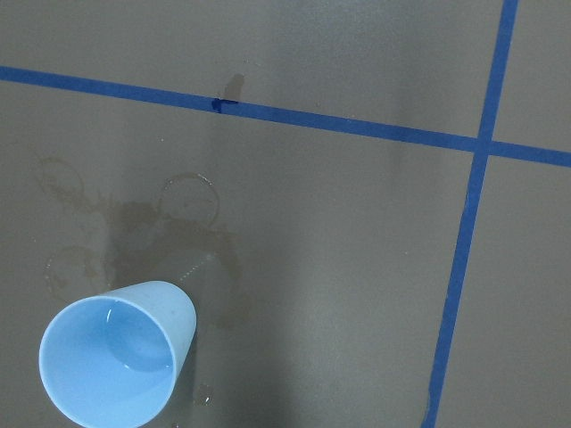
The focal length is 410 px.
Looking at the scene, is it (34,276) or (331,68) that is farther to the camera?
(34,276)

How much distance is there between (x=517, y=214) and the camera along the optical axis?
0.949 ft

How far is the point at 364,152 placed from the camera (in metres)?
0.290

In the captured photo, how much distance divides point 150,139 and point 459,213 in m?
0.226

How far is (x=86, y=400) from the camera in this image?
0.789 ft

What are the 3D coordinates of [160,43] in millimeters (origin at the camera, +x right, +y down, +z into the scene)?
(-89, -119, 290)

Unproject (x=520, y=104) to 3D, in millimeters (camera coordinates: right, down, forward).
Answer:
(162, -75, 284)

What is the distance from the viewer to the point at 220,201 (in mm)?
296

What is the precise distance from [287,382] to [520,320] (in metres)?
0.175

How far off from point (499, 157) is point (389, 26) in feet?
0.389

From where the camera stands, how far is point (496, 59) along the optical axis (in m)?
0.282

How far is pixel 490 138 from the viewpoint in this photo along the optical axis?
0.938ft

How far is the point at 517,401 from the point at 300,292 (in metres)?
0.179

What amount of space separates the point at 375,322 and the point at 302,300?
2.18 inches

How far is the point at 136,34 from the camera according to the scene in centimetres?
29.0

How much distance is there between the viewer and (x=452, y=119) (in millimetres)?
286

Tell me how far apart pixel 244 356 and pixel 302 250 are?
9.1 cm

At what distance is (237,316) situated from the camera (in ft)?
0.995

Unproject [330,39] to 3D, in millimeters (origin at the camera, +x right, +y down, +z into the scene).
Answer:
(31, -120, 285)
